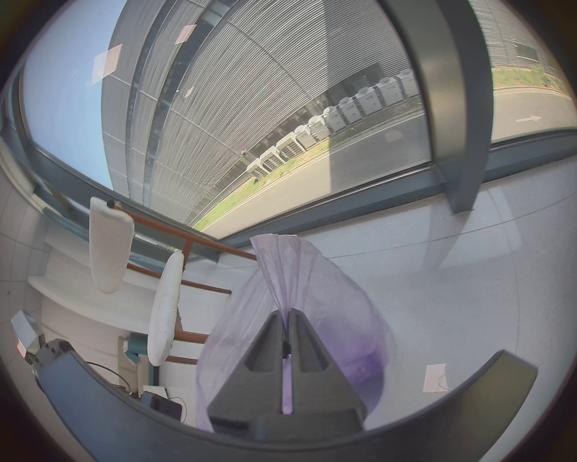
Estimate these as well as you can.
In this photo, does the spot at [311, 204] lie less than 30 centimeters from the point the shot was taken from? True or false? False.
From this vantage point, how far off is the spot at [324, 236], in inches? About 23.6 inches.
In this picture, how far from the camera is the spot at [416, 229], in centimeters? About 37.6 centimeters.
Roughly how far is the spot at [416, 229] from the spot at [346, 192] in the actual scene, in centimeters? About 27.0 centimeters.
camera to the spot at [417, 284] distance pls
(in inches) About 12.8 inches.
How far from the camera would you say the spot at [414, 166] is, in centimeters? About 38.0 centimeters.
